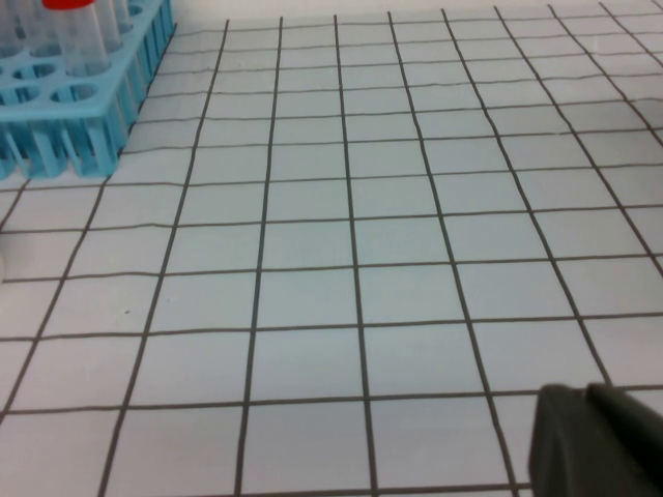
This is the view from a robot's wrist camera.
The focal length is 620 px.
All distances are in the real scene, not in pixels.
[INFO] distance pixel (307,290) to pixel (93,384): 9.8 centimetres
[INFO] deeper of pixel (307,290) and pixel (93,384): pixel (307,290)
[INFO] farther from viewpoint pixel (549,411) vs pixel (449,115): pixel (449,115)
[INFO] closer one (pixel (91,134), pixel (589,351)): pixel (589,351)
